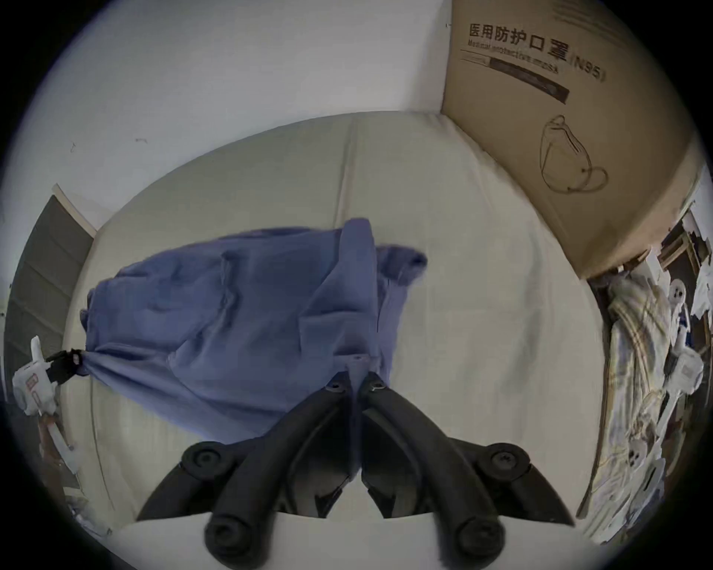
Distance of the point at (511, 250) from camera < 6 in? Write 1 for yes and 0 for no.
0

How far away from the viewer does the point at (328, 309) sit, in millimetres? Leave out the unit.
175

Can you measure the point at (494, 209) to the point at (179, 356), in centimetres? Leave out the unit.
44.9

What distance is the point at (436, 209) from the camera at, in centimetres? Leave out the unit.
25.1

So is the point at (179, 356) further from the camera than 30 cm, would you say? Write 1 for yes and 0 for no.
0

